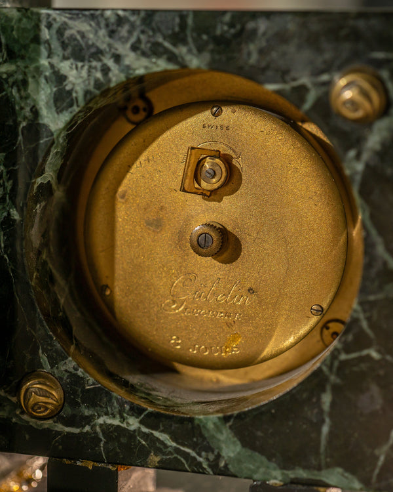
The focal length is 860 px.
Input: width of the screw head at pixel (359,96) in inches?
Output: 0.4 inches
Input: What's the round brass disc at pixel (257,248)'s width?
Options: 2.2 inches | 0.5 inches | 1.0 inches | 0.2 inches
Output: 2.2 inches
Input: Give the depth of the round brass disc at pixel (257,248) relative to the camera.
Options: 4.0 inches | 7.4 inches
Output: 7.4 inches
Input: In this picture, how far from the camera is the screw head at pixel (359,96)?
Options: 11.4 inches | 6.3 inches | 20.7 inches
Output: 6.3 inches
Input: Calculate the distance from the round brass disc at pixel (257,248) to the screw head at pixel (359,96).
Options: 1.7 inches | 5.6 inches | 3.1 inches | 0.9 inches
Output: 1.7 inches
